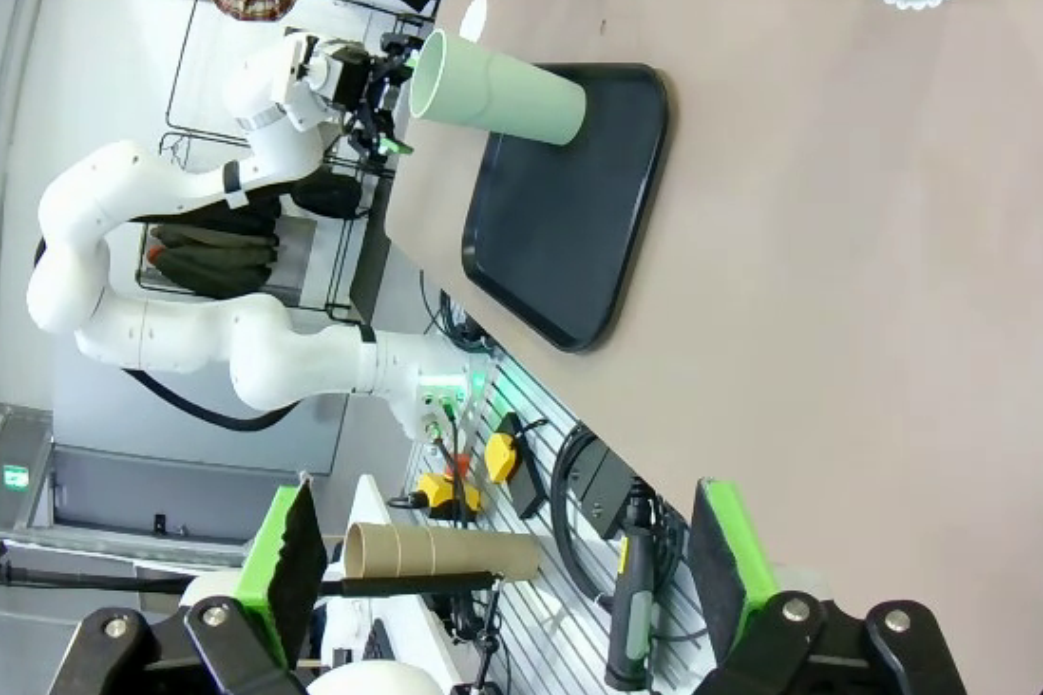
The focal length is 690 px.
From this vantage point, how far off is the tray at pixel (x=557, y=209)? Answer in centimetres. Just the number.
68.0
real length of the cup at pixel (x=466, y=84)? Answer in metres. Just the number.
0.169
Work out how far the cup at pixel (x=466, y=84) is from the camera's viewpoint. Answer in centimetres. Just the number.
58.9
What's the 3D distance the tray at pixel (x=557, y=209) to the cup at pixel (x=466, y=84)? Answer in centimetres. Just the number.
16.2
